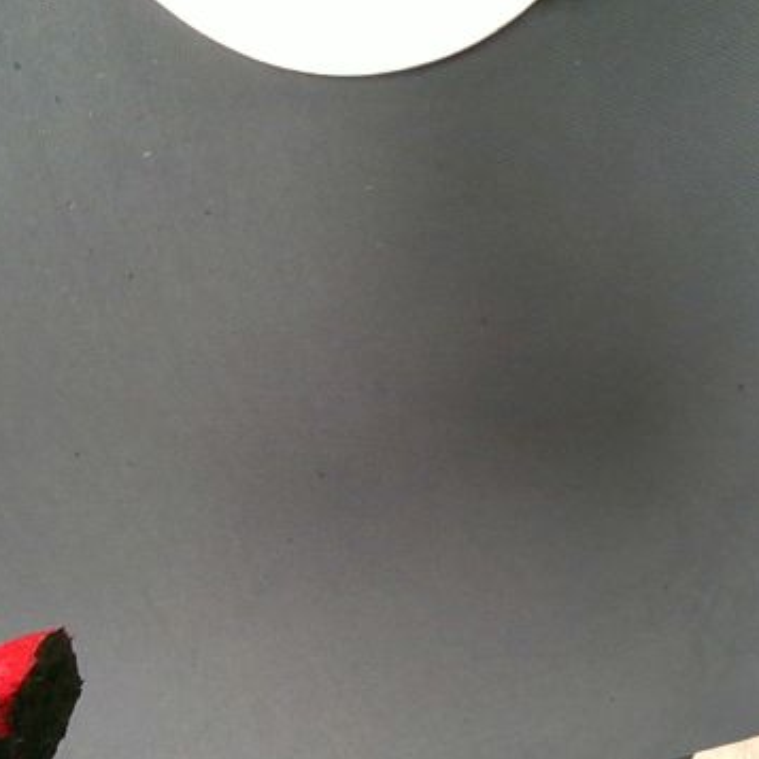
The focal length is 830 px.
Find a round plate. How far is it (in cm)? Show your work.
Location: (336, 18)
Edge pixels: (179, 18), (515, 18)
Size in pixels = 515 - 179 = 336 px
Actual size ≈ 8.2 cm
Depth = focal length * actual size / size in pixels = 830 * 8.2 / 336 = 20.3 cm
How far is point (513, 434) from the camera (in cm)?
25.4
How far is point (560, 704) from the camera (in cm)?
30.2
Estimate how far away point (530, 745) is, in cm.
30.9
